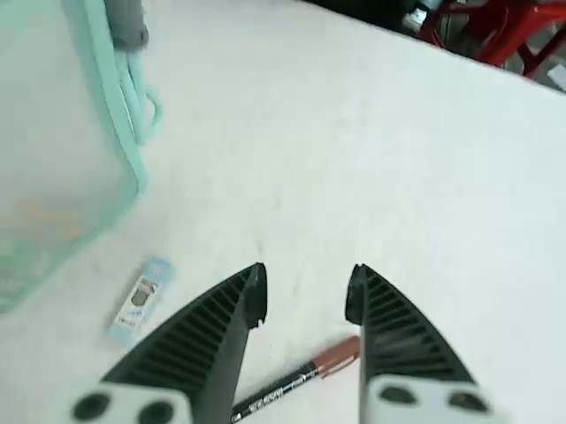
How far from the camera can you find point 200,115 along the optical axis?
387 millimetres

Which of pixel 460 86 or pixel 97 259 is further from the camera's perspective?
pixel 460 86

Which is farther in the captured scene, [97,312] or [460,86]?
[460,86]

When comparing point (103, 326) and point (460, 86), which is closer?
point (103, 326)

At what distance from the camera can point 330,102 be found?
42.6 cm

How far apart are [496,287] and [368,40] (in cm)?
30.8

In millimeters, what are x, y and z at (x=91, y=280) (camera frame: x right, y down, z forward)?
(-158, 54, 315)

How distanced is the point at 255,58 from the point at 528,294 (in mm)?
366

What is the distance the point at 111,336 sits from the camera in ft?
0.996

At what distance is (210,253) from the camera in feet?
1.110

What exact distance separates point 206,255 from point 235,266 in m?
0.026

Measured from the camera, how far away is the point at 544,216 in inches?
17.16

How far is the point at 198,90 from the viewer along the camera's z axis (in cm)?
39.6

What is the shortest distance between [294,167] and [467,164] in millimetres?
200

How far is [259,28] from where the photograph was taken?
0.438 metres

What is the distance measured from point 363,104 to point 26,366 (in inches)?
15.12

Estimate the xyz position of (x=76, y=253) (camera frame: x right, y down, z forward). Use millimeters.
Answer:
(-173, 33, 321)

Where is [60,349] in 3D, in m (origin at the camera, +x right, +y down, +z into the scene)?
(-0.170, 0.101, 0.294)

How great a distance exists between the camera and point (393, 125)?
0.437 m

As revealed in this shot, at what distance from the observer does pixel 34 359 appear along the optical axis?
0.949 ft

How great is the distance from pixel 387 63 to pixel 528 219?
23.4 centimetres
